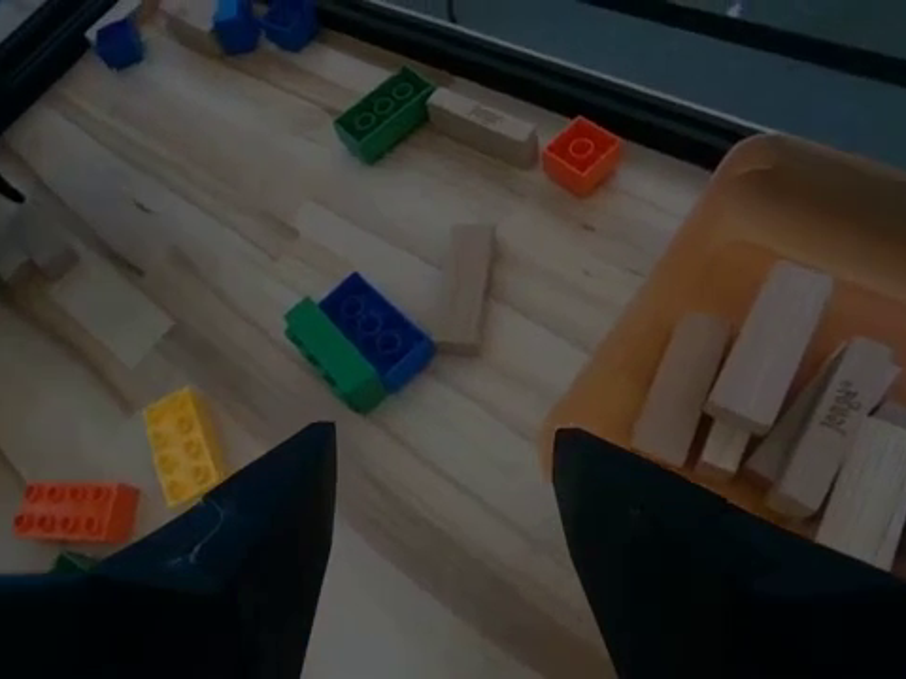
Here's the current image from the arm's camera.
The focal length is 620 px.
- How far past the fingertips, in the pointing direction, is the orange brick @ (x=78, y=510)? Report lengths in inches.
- 7.3 in.
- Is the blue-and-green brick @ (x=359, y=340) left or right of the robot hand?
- Left.
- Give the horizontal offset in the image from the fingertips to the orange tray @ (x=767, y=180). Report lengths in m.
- 0.167 m right.
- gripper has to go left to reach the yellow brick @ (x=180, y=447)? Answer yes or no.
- Yes.
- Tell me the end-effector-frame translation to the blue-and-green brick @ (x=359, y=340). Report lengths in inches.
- 1.2 in left / 2.3 in down / 8.4 in forward.
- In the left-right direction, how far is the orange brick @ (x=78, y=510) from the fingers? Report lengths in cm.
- 18.6 cm left.
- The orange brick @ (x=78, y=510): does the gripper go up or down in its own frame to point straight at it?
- Down.
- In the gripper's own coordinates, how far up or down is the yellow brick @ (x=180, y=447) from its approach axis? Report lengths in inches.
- 4.6 in down.
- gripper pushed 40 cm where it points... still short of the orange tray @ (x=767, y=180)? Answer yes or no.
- No.
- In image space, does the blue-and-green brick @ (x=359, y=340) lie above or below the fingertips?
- Above.
